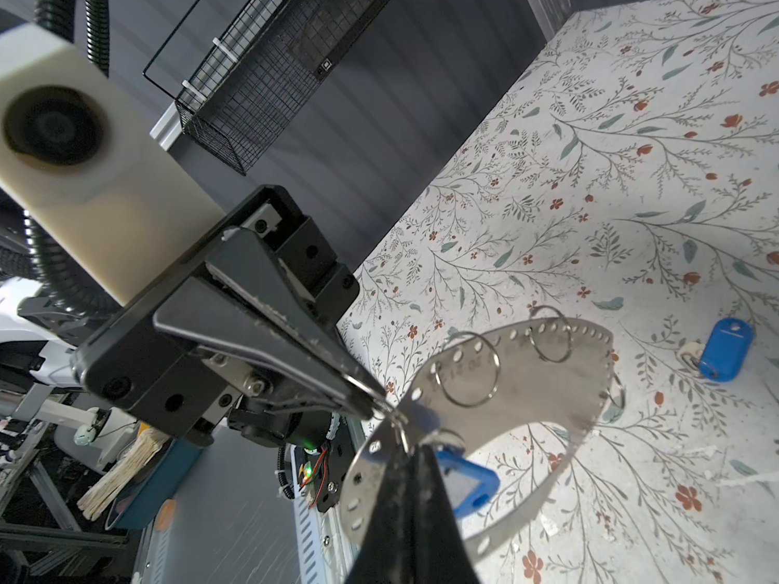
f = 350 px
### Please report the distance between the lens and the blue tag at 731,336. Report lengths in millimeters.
259

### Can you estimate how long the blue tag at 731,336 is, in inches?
1.9

